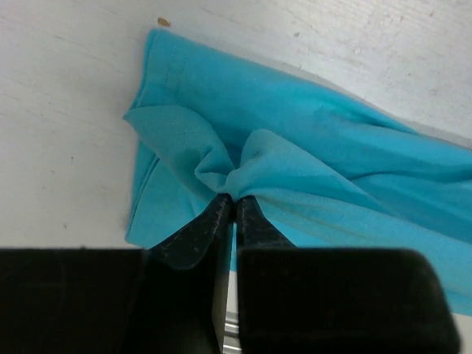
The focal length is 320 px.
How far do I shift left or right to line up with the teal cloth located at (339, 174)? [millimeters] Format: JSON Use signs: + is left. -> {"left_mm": -57}
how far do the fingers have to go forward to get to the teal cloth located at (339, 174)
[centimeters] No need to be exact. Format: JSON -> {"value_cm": 3}
